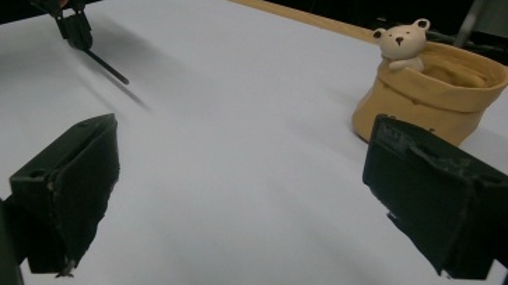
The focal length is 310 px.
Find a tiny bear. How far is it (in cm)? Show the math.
Position in the image: (402, 39)
Endpoints: (397, 69), (402, 25)
Apparent size = √((402 − 397)² + (69 − 25)²) = 44 px
Real size ≈ 3.1 cm
Depth = focal length × real size ÷ apparent size = 310 × 3.1 ÷ 44 = 21.8 cm
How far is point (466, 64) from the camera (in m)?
0.236
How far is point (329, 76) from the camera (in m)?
0.359
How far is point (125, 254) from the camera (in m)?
0.196
